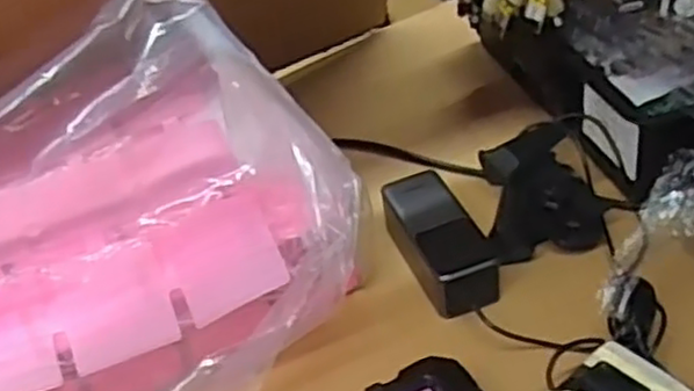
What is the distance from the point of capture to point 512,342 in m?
0.622

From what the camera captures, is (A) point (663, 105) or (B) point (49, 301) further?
(A) point (663, 105)

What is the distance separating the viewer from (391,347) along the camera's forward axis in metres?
0.646

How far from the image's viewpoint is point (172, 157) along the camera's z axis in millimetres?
628

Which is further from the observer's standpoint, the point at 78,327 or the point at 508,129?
the point at 508,129

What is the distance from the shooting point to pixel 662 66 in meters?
0.680

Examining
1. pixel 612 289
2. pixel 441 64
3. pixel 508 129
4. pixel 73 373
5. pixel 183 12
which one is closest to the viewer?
pixel 73 373

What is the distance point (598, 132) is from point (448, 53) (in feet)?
0.758

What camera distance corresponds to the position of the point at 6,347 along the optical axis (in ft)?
1.720

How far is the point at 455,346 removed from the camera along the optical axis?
2.073 ft

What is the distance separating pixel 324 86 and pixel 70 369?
49.9 centimetres

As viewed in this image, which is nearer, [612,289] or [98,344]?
[98,344]

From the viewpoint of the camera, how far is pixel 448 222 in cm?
68.4

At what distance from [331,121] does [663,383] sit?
1.527ft

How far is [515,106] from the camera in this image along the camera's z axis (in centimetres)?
83.3

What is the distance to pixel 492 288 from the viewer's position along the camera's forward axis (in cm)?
65.3

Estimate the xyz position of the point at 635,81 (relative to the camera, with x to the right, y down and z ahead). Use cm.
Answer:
(23.7, -9.3, 69.0)

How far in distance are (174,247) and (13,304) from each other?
4.53 inches

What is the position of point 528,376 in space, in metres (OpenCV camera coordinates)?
(0.133, 0.133, 0.595)

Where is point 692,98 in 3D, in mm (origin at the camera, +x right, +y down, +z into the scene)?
(265, -74, 645)

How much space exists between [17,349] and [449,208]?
0.356m

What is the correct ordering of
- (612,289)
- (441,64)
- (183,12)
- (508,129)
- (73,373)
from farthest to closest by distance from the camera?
(441,64) > (508,129) > (183,12) > (612,289) > (73,373)

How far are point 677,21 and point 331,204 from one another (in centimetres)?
31.1
